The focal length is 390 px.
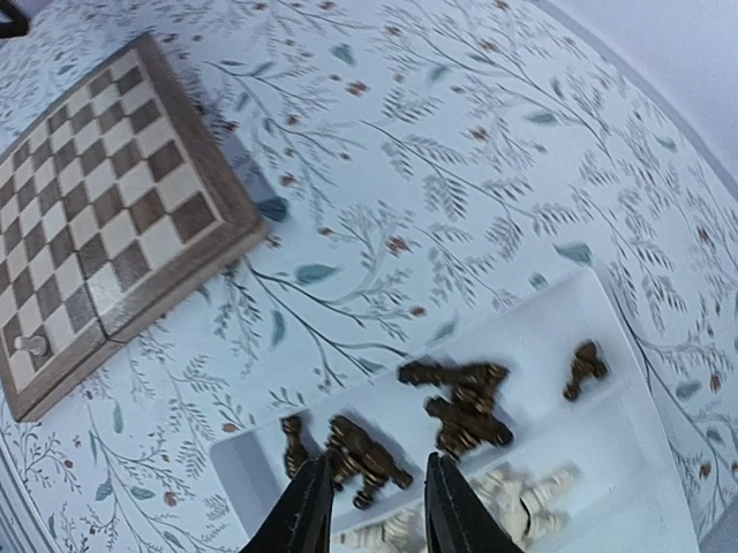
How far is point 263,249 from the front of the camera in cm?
27.2

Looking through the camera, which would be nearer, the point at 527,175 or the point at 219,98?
the point at 527,175

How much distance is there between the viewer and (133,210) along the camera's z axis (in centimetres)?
25.9

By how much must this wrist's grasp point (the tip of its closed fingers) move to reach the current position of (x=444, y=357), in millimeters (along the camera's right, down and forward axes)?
(46, 1, 153)

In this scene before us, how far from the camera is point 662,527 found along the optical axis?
0.662 feet

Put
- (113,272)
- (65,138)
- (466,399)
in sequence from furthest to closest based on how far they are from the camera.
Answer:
(65,138)
(113,272)
(466,399)

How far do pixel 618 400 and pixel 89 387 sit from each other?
1.322 ft

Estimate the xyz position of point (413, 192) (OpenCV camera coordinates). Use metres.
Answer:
(0.030, -0.058, 0.277)

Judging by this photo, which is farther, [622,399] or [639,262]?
[639,262]

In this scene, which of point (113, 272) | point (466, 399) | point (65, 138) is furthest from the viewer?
point (65, 138)

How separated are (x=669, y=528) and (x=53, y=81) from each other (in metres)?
0.781

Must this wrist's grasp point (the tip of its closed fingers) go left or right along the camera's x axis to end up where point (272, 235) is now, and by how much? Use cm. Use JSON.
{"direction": "left", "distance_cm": 7.1}

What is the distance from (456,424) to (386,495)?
0.067m

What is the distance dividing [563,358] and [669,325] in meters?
0.103

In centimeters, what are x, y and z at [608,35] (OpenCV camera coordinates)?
(25.6, -25.8, 31.6)

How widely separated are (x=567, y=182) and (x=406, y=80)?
0.513ft

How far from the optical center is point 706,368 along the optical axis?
0.232m

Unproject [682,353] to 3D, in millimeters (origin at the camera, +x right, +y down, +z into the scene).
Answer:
(244, 62, 237)

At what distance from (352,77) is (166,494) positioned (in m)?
0.364

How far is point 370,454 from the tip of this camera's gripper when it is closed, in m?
0.140

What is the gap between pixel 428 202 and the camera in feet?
0.901

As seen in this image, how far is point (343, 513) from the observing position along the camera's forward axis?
22.5 cm

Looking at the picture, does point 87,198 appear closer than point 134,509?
No

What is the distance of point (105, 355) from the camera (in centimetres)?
24.8

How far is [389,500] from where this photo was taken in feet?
0.732

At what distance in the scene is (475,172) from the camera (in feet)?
0.915

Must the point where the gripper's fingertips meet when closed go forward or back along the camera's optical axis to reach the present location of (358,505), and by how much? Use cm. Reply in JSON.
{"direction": "forward", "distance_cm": 12.4}
